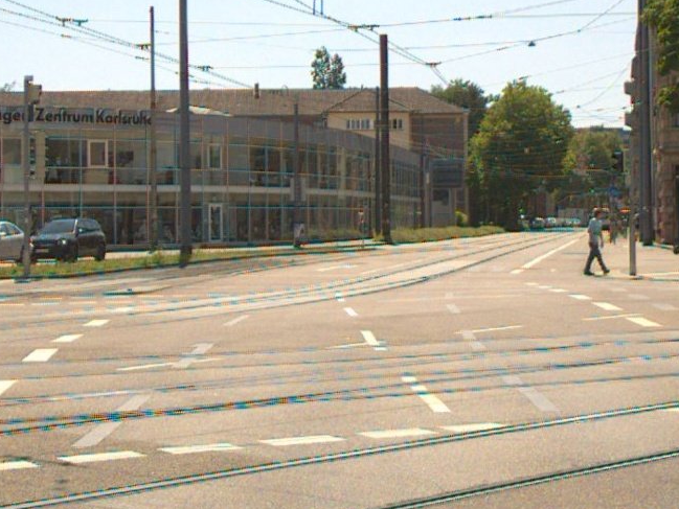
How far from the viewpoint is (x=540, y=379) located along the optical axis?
48.5 feet

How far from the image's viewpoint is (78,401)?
1313 cm

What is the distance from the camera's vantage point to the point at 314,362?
17.1 meters

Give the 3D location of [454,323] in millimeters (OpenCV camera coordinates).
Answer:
(1511, 869, 22347)

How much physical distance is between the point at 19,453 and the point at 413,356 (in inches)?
307

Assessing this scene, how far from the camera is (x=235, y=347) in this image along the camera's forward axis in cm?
1896

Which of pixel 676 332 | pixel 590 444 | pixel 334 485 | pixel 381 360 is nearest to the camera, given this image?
pixel 334 485

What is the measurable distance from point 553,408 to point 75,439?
356cm

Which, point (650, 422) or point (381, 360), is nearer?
point (650, 422)

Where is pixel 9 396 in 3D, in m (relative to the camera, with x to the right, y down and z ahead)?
(-2.70, 1.11, 13.79)

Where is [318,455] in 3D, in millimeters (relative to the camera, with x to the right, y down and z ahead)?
(-126, 1151, 10252)

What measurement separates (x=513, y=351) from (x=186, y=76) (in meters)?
41.3

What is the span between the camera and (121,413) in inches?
491

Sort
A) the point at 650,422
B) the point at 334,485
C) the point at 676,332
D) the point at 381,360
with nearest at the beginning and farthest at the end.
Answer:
the point at 334,485, the point at 650,422, the point at 381,360, the point at 676,332

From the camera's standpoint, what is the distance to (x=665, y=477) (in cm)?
936

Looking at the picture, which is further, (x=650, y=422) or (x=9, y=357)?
(x=9, y=357)

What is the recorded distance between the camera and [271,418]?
39.3 ft

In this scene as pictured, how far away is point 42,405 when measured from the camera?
42.9ft

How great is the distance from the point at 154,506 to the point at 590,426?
13.0 ft

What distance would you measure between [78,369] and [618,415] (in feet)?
20.1

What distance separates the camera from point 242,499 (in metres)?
8.56

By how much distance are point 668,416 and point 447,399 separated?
1.80 meters

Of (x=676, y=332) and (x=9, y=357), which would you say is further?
(x=676, y=332)
